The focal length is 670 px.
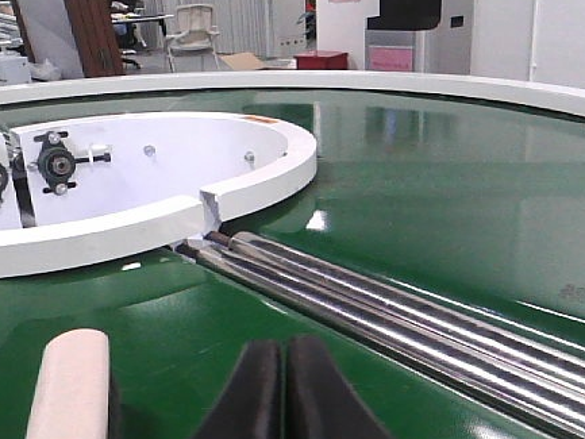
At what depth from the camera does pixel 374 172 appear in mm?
895

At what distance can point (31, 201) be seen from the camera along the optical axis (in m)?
1.103

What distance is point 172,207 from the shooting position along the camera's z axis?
26.30 inches

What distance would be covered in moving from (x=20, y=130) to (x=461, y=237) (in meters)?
0.750

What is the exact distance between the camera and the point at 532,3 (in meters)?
3.414

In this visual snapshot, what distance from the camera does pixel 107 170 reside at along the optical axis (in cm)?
114.7

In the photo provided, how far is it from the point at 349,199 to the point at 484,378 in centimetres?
38.3

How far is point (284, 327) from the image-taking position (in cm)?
51.1

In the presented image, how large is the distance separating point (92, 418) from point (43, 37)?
214.6cm

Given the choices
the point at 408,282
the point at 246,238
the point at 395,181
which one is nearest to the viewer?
the point at 408,282

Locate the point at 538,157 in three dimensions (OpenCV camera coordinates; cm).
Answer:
(33.5, -8.5, 92.6)

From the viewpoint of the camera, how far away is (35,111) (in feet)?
4.857

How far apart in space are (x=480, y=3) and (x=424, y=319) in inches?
134.41

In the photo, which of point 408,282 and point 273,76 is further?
point 273,76

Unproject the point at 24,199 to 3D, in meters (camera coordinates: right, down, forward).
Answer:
(-0.438, -0.033, 1.095)

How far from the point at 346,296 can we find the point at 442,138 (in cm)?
56.7

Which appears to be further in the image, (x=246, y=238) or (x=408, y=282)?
(x=246, y=238)

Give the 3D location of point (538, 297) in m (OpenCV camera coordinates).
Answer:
(0.196, 0.063, 0.542)

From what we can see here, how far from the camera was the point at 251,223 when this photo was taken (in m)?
0.736

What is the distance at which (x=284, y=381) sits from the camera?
10.6 centimetres

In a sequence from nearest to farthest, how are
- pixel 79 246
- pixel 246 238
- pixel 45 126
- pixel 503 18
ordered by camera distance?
pixel 79 246
pixel 246 238
pixel 45 126
pixel 503 18

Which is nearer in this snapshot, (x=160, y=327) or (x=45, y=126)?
(x=160, y=327)

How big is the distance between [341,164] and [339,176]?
0.203 feet
